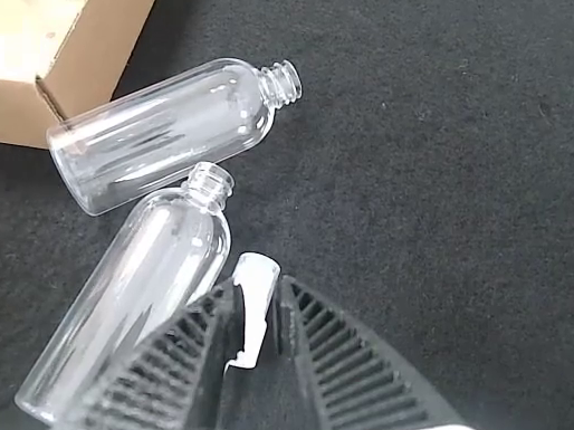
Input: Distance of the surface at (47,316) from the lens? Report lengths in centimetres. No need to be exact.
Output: Somewhere near 21 centimetres.
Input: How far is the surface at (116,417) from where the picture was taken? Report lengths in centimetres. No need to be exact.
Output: Around 9 centimetres.
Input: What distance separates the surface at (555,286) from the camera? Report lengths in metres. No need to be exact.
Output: The depth is 0.20 metres.
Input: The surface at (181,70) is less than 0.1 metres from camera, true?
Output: No.
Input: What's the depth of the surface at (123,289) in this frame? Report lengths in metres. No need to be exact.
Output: That's 0.17 metres.
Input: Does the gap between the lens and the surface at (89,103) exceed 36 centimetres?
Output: No.
